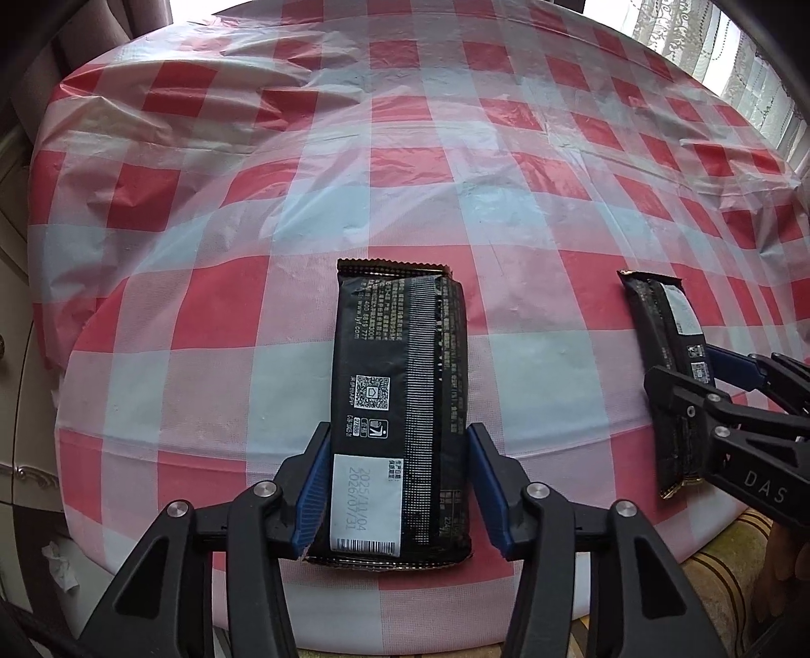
(1) How far should the jaws open to grab the long black foil snack packet in cm? No need to be exact.
Solution: 5 cm
(2) How far off is the long black foil snack packet from whoever took this picture in cm? No need to be exact.
Solution: 11 cm
(3) Report the depth value at the red-and-white checked plastic tablecloth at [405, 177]. Use cm. No need to be exact.
Solution: 19 cm
